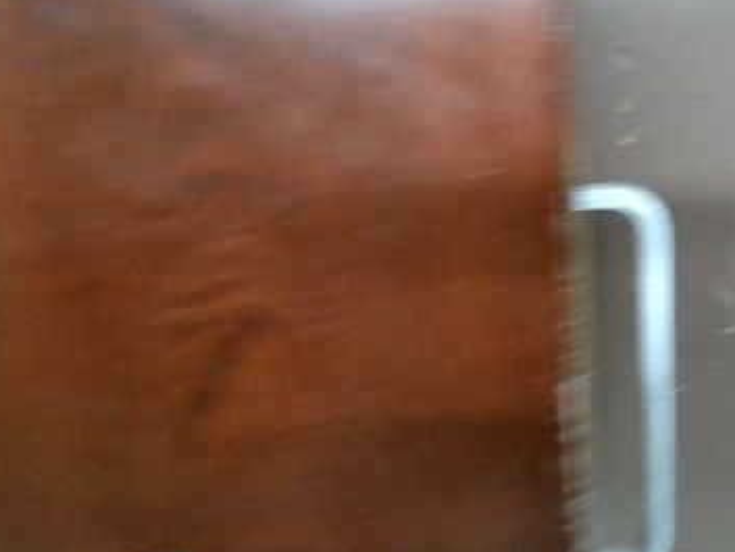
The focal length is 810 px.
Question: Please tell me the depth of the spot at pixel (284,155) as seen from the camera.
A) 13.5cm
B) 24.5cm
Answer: B)

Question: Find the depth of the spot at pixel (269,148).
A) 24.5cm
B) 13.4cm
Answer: A)

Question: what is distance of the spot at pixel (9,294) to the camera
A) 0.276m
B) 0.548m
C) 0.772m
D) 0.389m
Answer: A)

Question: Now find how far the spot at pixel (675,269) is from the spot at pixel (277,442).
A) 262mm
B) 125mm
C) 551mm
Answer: A)

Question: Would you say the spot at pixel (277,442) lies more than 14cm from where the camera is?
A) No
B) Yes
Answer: B)

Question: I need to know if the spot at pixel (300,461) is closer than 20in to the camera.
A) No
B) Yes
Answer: B)

